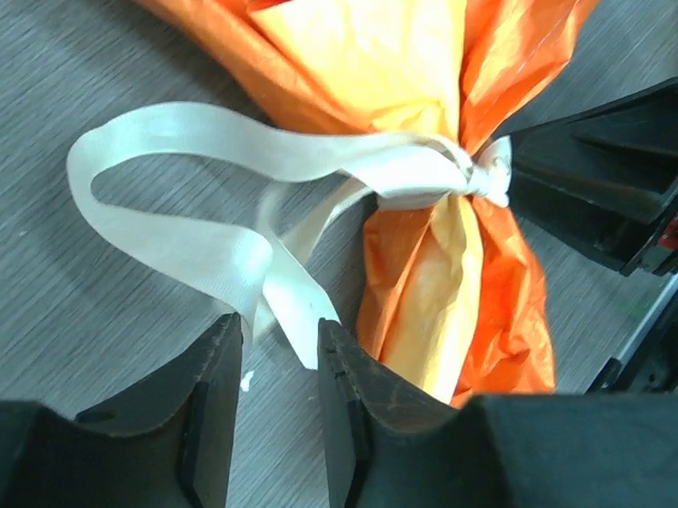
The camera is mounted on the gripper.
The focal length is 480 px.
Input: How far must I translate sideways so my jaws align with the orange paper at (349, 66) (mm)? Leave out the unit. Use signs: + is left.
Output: -27
